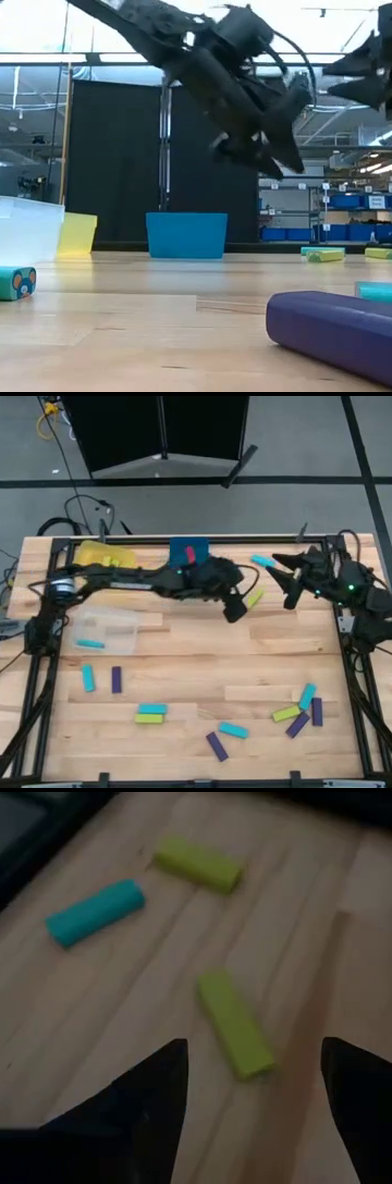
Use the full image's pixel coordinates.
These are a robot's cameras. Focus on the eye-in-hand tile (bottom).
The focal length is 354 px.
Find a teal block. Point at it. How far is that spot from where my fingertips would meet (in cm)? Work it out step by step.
Where the fingertips would meet: at (255, 1052), depth ~ 11.0 cm
Teal block: at (95, 912), depth ~ 26.9 cm
Ahead = object depth - fingertip depth = 26.9 - 11.0 = 15.9 cm
Right of the fingertips ~ -10.8 cm
Down from the fingertips ~ -7.9 cm
Total distance = sqrt(ahead**2 + right**2 + down**2) = sqrt(15.9**2 + (-10.8)**2 + (-7.9)**2) = 20.8 cm
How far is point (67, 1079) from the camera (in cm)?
22.1
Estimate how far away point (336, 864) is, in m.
0.319
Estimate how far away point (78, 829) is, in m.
0.331
